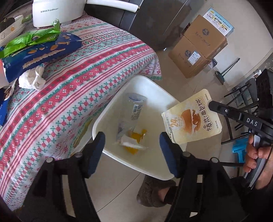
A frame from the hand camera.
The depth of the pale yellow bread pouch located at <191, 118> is 0.192 m.
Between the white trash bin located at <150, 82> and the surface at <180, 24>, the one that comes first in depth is the white trash bin located at <150, 82>.
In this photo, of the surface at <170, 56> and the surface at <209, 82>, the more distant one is the surface at <209, 82>.
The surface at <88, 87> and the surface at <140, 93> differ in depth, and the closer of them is the surface at <88, 87>.
